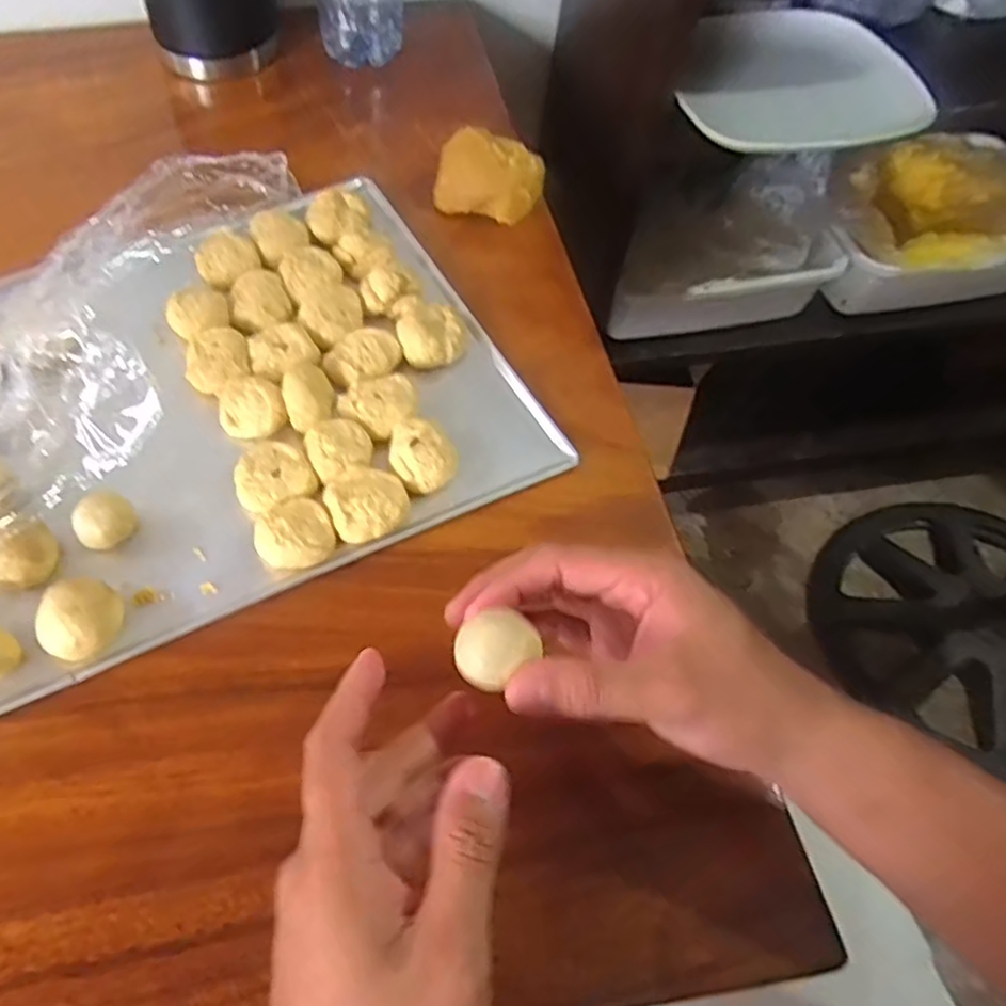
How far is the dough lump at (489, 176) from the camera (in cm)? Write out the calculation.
Opposite edges: (436, 168), (543, 187)
Real span: about 8.8 cm
Span in pixels = sqrt((543 - 436)^2 + (187 - 168)^2) = 109 px
Focal length: about 720 px
Distance = focal length * real span / span in pixels = 720 * 8.8 / 109 = 58.1 cm
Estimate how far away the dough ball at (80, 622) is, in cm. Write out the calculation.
Opposite edges: (34, 621), (124, 621)
Real span: about 5.1 cm
Span in pixels = 124 - 34 = 90 px
Distance = focal length * real span / span in pixels = 720 * 5.1 / 90 = 40.8 cm
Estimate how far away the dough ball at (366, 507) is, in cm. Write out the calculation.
Opposite edges: (331, 521), (405, 489)
Real span: about 5.0 cm
Span in pixels = sqrt((405 - 331)^2 + (521 - 489)^2) = 81 px
Distance = focal length * real span / span in pixels = 720 * 5.0 / 81 = 44.4 cm
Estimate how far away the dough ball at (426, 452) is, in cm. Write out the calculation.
Opposite edges: (418, 417), (418, 497)
Real span: about 5.2 cm
Span in pixels = 497 - 417 = 80 px
Distance = focal length * real span / span in pixels = 720 * 5.2 / 80 = 46.8 cm
